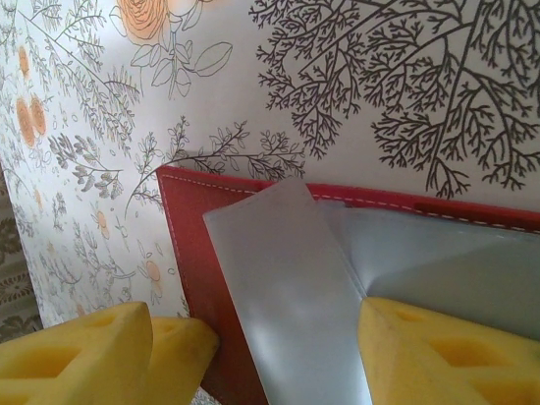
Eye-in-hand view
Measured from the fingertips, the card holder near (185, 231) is 0.07 m away.
